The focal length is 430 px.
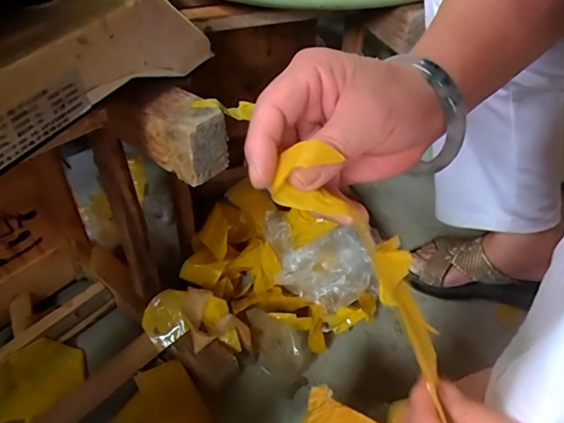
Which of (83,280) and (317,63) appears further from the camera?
(83,280)

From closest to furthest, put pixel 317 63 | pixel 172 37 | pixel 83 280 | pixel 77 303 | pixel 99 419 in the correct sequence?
pixel 317 63, pixel 172 37, pixel 99 419, pixel 77 303, pixel 83 280

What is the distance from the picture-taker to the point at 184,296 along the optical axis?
562 mm

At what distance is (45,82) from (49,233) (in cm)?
43.5

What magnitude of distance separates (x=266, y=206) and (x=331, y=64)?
0.46m

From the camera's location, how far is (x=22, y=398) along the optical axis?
0.52m

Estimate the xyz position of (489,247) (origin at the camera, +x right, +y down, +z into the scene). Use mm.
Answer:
(284, 50, 608)

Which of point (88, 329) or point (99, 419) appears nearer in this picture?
point (99, 419)

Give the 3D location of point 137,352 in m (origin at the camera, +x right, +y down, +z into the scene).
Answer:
(-0.187, 0.182, 0.556)

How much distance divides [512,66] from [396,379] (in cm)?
42.7

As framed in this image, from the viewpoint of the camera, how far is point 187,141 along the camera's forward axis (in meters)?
0.29

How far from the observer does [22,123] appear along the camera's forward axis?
218mm

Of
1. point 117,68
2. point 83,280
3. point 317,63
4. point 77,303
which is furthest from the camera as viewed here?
point 83,280

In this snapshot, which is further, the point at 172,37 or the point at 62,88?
the point at 172,37

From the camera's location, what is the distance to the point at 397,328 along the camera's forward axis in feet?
2.04

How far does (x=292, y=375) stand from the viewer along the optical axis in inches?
22.43

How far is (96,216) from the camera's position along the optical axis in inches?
26.59

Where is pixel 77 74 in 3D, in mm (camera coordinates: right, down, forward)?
(-114, -76, 238)

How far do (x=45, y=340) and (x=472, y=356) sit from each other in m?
0.59

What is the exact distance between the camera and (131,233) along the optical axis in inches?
18.50

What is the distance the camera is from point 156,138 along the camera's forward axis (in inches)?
12.32

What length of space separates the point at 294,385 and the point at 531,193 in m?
0.37
